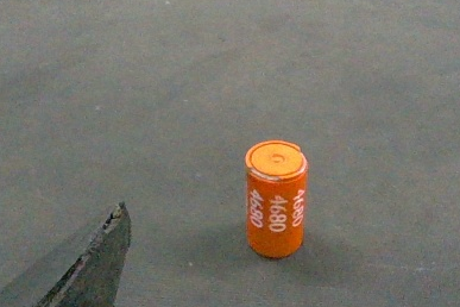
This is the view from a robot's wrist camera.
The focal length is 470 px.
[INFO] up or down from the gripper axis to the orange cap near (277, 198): down
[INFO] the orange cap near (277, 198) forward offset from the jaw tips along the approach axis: 18.1 centimetres
